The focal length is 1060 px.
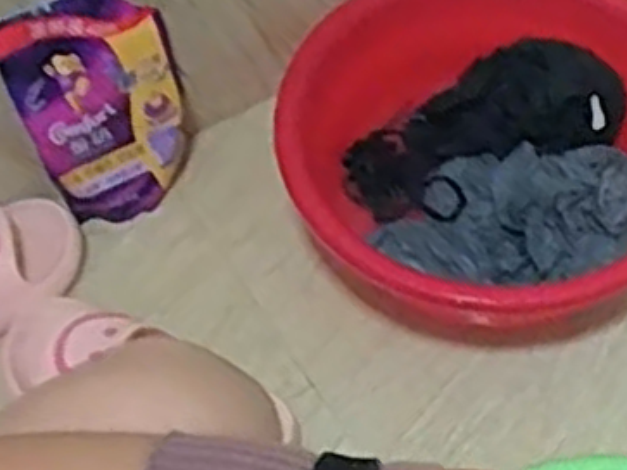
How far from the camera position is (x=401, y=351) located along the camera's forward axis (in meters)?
0.918

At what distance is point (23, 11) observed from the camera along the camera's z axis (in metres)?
0.888

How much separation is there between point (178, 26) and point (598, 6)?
38.0 centimetres

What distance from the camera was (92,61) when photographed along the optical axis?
3.009 feet

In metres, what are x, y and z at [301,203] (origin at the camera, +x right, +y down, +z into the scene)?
(-0.007, -0.026, 0.911)

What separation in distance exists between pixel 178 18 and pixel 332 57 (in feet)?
0.466

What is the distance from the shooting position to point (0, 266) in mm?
943

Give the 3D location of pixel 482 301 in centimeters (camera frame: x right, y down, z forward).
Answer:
(13.1, 5.1, 80.5)

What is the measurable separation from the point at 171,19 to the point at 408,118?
22.6cm

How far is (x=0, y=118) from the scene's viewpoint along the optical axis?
0.933 metres

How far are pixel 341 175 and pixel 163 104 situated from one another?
0.168m

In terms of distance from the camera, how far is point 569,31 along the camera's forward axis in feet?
3.200

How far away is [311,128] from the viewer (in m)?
0.981

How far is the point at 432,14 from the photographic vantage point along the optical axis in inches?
37.92

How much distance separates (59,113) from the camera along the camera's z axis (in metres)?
0.938

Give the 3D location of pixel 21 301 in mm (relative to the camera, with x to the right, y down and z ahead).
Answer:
(-245, 60, 954)
